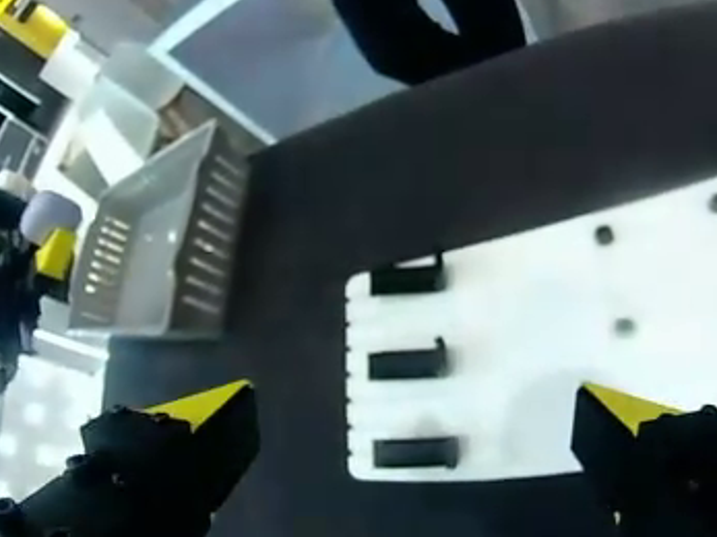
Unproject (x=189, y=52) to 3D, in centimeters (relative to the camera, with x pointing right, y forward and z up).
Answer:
(-60.5, 128.4, 70.9)

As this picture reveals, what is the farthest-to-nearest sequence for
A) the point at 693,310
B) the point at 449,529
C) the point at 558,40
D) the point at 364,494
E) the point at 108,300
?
the point at 108,300 → the point at 558,40 → the point at 364,494 → the point at 449,529 → the point at 693,310

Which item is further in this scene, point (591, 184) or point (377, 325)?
point (377, 325)

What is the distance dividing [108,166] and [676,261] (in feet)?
5.250

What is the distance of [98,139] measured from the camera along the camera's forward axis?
133.7cm

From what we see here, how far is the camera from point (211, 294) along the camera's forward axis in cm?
43.9

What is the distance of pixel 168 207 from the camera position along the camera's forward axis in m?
0.618

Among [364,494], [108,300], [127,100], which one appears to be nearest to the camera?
[364,494]

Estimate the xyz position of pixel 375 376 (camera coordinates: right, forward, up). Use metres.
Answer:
(0.010, 0.286, -0.072)

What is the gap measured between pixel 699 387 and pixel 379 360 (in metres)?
0.200

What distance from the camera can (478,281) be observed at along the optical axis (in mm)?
286

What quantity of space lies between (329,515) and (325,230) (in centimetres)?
24.4

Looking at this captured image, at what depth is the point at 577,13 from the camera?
1135mm

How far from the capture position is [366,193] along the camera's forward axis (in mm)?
382

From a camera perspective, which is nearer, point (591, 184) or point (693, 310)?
point (693, 310)

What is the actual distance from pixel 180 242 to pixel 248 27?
1.374 metres

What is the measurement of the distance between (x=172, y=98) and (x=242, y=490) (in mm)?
1890

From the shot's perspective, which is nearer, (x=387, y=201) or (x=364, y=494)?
(x=364, y=494)

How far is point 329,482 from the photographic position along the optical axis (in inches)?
12.15

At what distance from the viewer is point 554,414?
229 mm

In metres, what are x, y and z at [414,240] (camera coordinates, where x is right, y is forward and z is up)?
(0.043, 0.334, 0.021)

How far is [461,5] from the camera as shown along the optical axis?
0.789 metres

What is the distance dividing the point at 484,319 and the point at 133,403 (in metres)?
0.480
